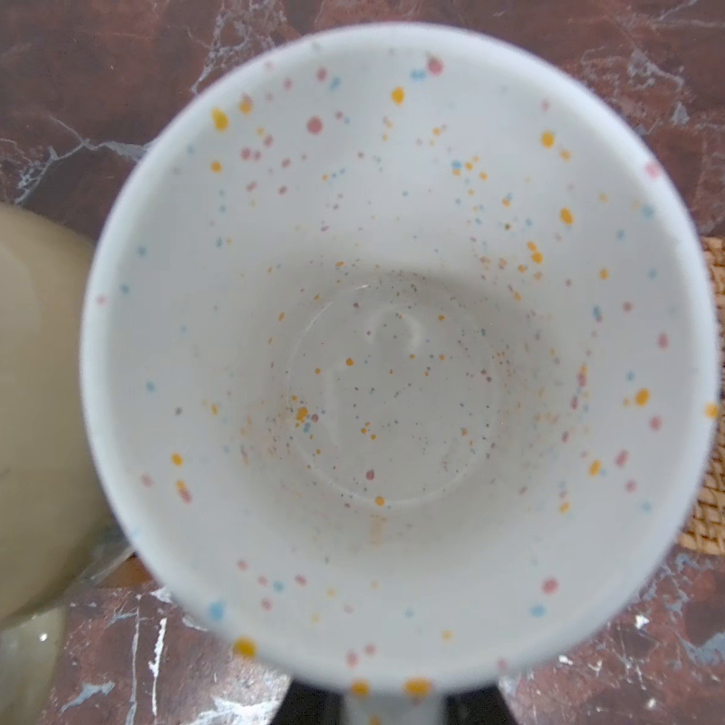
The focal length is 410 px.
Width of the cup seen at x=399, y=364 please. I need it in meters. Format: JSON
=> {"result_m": 0.088}
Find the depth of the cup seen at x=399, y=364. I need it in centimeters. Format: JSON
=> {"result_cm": 13.4}
